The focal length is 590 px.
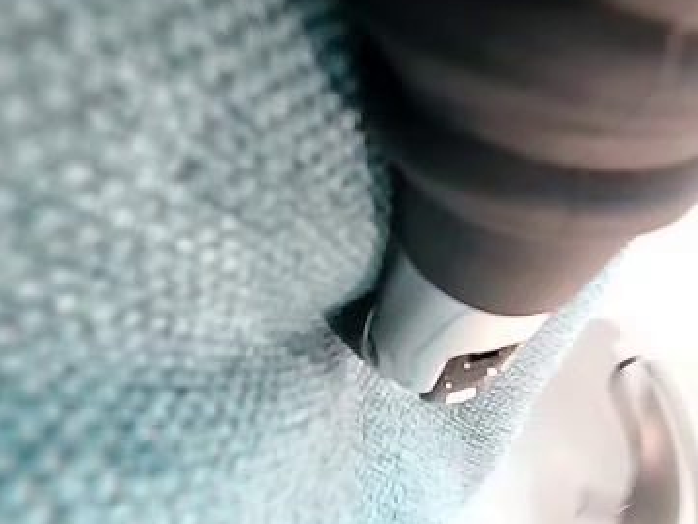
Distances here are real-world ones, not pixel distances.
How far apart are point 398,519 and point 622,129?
0.324 feet

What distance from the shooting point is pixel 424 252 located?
0.081 meters

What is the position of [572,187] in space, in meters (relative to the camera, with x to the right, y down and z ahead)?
(0.027, -0.009, 0.072)

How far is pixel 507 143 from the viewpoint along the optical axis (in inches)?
2.70

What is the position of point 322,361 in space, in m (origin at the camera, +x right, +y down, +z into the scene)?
(-0.004, 0.016, 0.093)

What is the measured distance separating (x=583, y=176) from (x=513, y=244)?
0.012 metres

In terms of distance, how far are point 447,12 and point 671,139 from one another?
2.9cm

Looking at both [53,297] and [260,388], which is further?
[260,388]

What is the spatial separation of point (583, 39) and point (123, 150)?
0.149ft

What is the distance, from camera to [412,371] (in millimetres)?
93

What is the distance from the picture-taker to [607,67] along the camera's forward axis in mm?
60

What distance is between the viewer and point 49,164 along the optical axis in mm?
50

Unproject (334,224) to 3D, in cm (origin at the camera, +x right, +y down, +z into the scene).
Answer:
(-0.2, -0.5, 7.9)

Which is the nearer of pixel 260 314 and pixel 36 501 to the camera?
pixel 36 501

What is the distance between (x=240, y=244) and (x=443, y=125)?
1.08 inches

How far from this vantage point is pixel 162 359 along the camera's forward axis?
0.064 meters

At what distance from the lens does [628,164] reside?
0.070 m

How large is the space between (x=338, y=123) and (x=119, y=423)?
0.138 ft

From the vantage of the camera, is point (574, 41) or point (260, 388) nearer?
point (574, 41)

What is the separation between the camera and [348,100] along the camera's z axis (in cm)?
7.2

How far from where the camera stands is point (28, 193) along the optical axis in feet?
0.162
